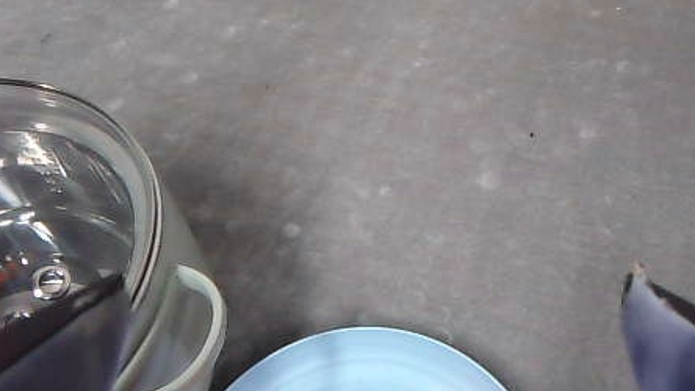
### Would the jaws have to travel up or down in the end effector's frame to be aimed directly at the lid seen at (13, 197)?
Shift down.

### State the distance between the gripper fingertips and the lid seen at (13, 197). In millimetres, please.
364mm from the fingertips.

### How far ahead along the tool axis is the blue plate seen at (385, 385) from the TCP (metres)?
I'd say 0.218m.

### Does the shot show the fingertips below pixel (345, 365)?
No.

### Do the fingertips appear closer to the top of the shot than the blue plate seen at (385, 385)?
Yes.

